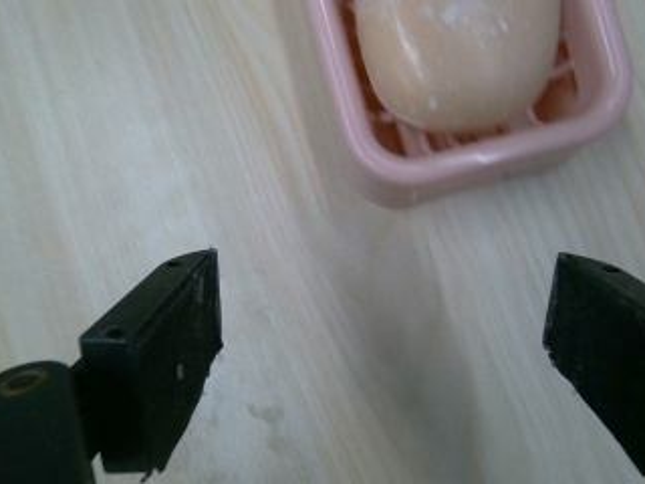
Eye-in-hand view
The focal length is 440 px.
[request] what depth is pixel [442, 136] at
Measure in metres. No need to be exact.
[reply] 0.12 m.
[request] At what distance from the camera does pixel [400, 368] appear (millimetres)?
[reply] 150 mm.
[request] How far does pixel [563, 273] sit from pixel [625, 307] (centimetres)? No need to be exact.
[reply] 2 cm.
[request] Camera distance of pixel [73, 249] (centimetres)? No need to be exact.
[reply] 16 cm.
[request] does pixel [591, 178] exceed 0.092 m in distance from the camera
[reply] Yes.
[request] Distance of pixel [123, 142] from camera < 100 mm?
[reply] No.
